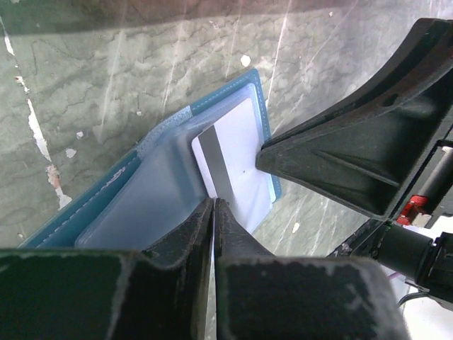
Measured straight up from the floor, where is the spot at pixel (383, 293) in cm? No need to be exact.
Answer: 12 centimeters
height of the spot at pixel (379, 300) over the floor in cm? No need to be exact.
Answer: 12 centimeters
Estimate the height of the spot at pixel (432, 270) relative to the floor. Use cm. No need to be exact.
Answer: 8 centimeters
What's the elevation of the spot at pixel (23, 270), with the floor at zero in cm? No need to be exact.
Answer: 10 centimeters
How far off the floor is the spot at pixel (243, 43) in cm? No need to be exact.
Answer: 0 centimeters
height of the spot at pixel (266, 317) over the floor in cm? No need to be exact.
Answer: 12 centimeters
